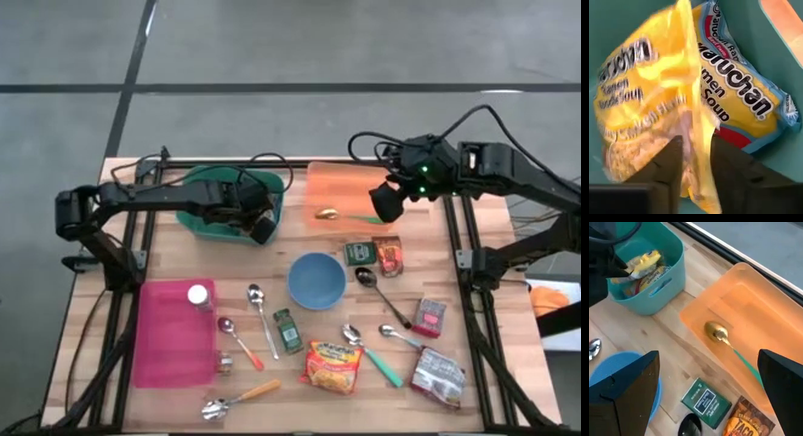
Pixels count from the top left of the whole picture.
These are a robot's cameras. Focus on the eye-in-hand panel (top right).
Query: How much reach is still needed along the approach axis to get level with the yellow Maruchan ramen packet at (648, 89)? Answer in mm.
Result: 32 mm forward.
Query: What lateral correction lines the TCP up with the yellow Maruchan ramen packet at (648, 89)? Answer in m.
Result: My estimate is 0.031 m to the left.
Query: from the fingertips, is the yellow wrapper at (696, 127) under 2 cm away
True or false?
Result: True.
